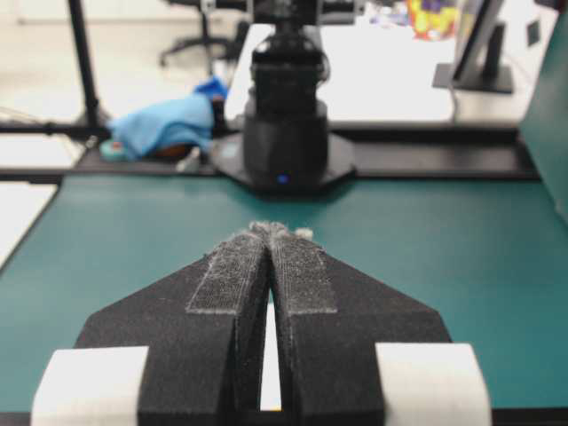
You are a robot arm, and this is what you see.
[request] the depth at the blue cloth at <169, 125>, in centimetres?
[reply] 84.6
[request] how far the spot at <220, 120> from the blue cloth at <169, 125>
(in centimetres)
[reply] 11.7
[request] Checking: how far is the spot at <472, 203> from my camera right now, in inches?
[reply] 30.4
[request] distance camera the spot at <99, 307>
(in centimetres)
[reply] 57.9
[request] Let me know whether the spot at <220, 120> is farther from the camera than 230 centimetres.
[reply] No.
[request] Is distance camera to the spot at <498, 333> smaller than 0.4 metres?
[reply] No.
